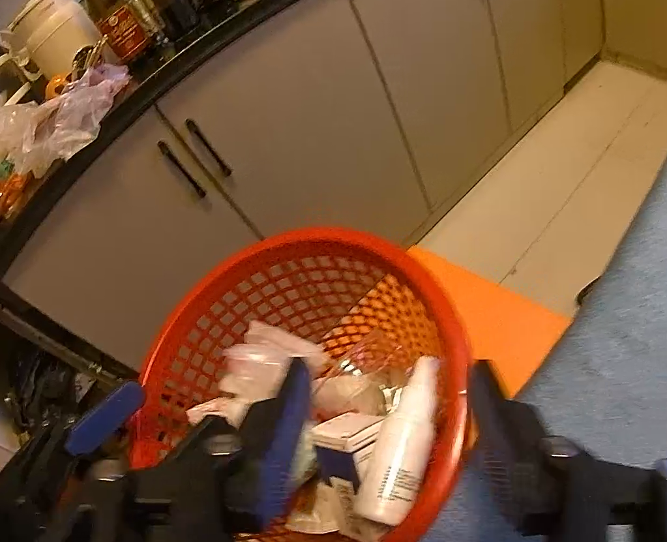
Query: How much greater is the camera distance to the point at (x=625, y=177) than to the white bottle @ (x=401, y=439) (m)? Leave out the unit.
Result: 0.744
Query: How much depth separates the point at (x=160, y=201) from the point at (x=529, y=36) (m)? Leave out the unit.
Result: 0.300
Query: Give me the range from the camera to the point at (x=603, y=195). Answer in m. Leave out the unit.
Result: 0.941
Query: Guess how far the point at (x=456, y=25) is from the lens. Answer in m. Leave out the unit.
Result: 0.766
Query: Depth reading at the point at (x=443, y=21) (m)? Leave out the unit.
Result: 0.741
